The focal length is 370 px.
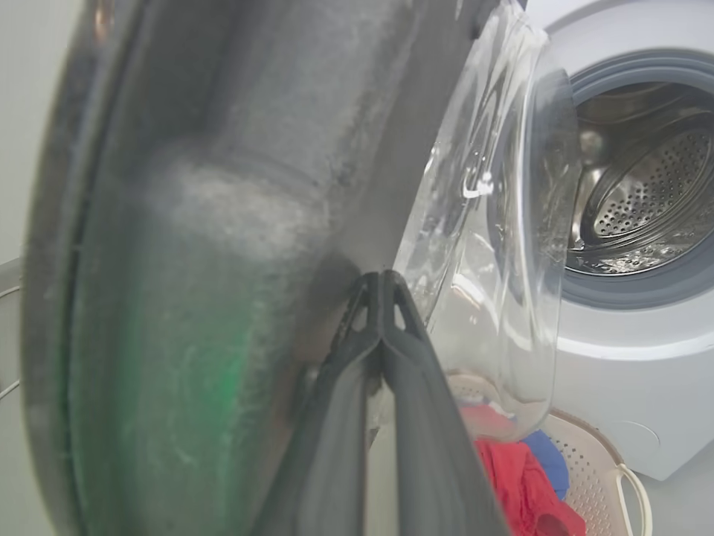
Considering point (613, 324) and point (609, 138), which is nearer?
point (613, 324)

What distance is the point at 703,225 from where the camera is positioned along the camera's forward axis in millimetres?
442

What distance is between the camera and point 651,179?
2.297 feet

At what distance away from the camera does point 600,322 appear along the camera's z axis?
517 millimetres

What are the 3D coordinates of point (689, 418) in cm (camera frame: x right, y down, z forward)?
(52.0, 23.8, 51.3)

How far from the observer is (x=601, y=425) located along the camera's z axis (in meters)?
0.58

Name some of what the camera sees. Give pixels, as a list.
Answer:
- door (221, 187)

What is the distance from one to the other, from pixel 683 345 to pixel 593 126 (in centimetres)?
47.2

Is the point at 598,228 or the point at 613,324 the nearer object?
the point at 613,324

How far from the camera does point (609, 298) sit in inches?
19.61

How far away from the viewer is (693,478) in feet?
2.09

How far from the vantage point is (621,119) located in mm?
672

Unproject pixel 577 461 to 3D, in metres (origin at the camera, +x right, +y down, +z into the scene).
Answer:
(0.345, 0.306, 0.541)

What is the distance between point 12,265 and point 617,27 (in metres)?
1.12

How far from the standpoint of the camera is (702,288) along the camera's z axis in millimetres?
438

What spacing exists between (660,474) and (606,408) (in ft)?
0.63

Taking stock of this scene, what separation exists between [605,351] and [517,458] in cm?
21.3

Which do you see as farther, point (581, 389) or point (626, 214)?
point (626, 214)
